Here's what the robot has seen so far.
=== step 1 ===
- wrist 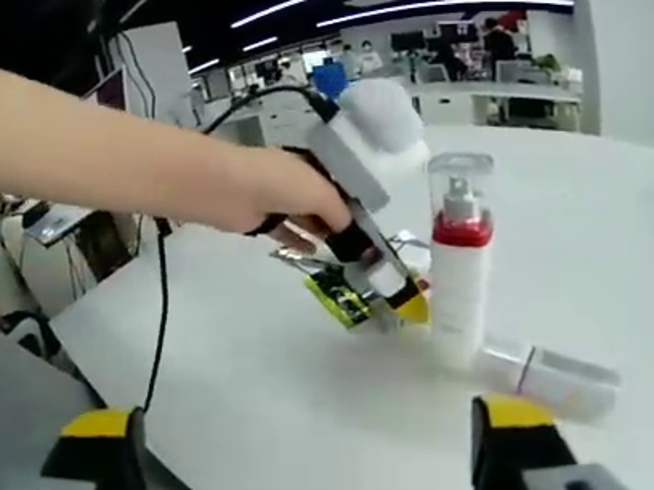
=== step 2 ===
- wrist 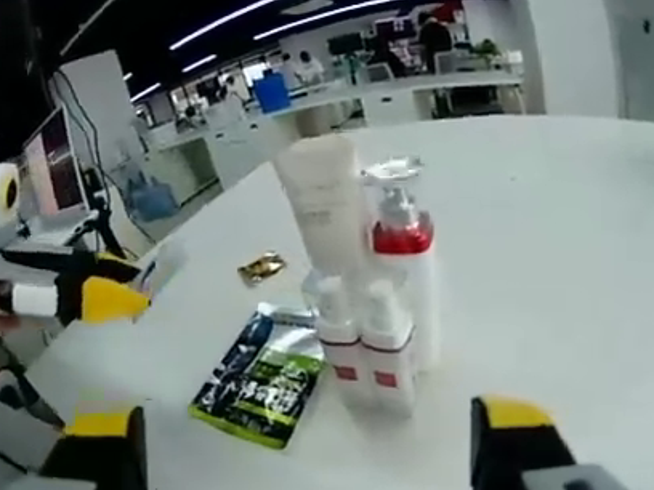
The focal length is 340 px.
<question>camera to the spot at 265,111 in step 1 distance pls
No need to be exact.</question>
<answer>2986 millimeters.</answer>
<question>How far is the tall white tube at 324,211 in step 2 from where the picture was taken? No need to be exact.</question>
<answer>220 millimeters.</answer>
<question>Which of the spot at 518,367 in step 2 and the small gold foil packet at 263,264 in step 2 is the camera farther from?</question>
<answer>The small gold foil packet at 263,264 in step 2.</answer>
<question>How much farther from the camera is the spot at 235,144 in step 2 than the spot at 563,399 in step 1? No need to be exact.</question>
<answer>2648 millimeters.</answer>
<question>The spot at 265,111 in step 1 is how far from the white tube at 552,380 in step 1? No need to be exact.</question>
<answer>3204 millimeters.</answer>
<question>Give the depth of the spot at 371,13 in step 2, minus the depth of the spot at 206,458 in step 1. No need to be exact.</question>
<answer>4279 millimeters.</answer>
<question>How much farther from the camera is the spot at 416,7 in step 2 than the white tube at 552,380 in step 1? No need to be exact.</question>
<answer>4018 millimeters.</answer>
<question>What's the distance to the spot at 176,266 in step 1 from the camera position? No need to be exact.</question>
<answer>510 millimeters.</answer>
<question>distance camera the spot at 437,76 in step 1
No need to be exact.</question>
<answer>3549 millimeters.</answer>
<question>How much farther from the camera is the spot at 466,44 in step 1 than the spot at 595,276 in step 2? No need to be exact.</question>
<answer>3439 millimeters.</answer>
